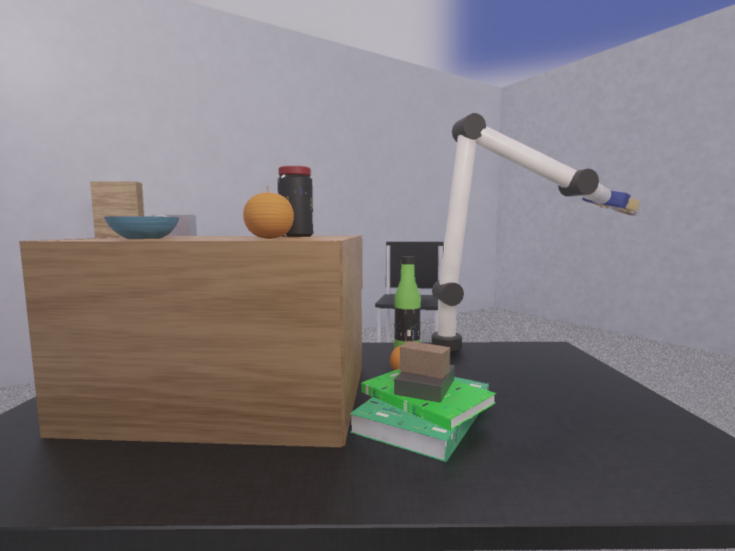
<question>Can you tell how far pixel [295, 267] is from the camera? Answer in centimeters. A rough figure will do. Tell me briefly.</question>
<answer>About 52 cm.</answer>
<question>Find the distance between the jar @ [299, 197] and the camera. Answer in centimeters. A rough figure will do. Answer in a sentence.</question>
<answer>I'd estimate 69 cm.</answer>
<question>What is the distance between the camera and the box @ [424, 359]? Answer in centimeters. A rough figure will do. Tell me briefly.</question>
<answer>Depth: 61 cm.</answer>
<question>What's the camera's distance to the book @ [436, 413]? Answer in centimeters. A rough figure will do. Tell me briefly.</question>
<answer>About 55 cm from the camera.</answer>
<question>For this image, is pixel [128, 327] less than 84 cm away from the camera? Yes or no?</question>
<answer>yes</answer>
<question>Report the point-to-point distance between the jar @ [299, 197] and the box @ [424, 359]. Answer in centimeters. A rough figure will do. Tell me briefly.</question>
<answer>Around 34 cm.</answer>
